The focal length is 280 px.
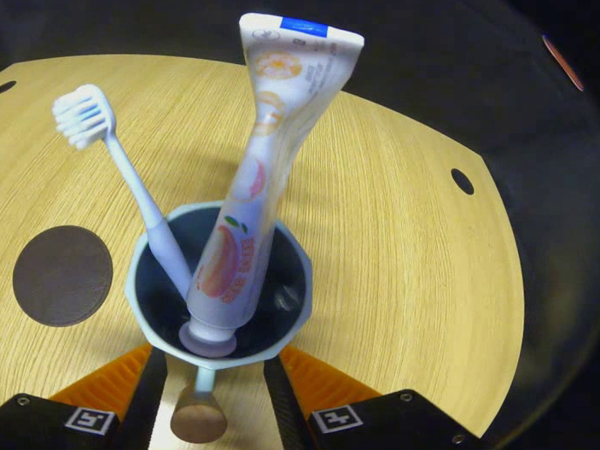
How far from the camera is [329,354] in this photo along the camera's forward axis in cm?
19.4

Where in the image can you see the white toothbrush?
(136,187)

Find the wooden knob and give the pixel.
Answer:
(198, 418)

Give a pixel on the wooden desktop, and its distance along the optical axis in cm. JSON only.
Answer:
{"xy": [412, 290], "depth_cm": 25.0}

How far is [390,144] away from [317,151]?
5.21 inches

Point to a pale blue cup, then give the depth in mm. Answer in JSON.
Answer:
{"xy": [151, 332], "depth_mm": 85}

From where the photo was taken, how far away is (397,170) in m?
0.336

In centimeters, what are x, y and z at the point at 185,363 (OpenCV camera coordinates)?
(-7.1, 10.9, 15.5)

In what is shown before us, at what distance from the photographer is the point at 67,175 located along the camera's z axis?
0.621ft

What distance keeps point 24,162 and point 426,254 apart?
1.506 ft

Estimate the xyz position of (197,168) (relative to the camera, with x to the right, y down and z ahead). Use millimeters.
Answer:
(-94, -62, 242)

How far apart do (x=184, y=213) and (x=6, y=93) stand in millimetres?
518

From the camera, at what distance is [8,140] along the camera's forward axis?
0.177m

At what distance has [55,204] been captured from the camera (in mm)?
172

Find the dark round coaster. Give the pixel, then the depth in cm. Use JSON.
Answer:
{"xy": [63, 275], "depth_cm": 14.8}

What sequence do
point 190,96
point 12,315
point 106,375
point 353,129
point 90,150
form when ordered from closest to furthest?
point 106,375 < point 12,315 < point 90,150 < point 190,96 < point 353,129

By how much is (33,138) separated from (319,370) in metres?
0.382

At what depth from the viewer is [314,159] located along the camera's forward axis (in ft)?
0.965

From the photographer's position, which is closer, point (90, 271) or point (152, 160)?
point (90, 271)

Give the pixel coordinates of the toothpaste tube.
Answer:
(276, 128)

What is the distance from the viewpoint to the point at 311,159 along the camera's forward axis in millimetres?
293

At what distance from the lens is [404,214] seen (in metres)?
0.298

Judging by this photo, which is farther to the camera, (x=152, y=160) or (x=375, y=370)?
(x=152, y=160)
